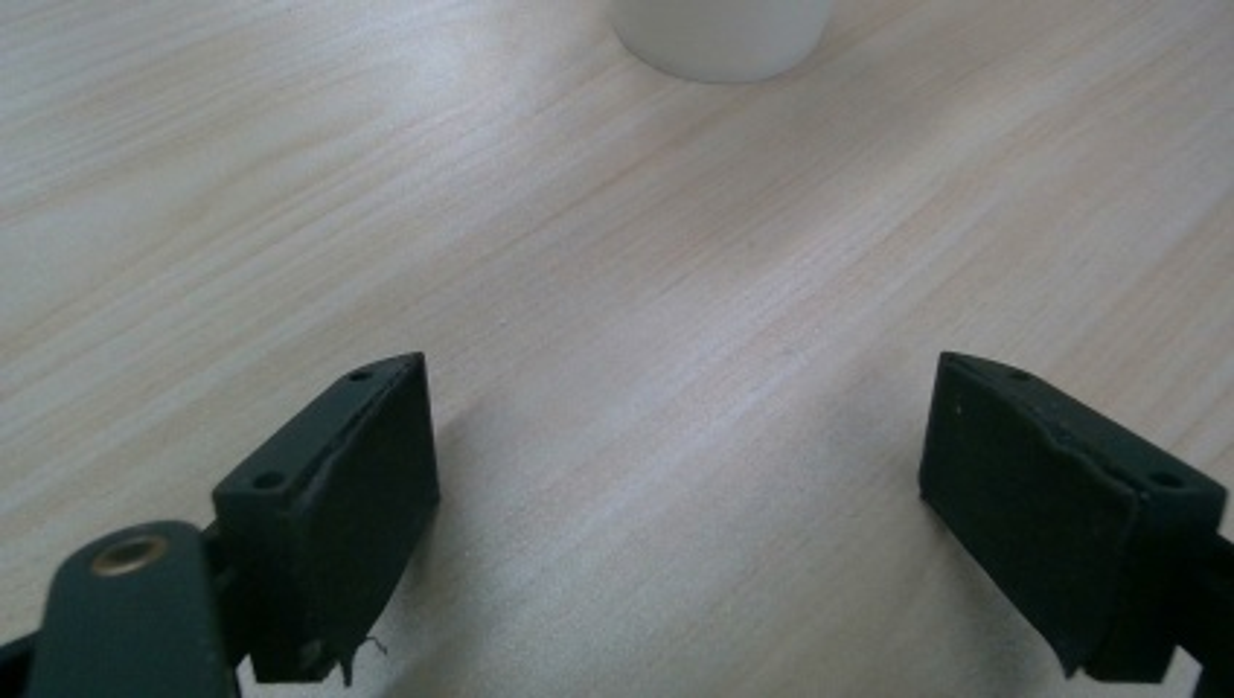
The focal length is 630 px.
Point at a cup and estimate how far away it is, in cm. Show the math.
Location: (720, 30)
Endpoints: (621, 42), (816, 42)
Span in pixels = 816 - 621 = 195 px
Actual span ≈ 4.9 cm
Distance = focal length × actual span / span in pixels = 630 × 4.9 / 195 = 15.8 cm
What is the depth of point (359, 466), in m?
0.072
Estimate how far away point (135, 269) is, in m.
0.128
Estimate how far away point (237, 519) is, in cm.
6.0
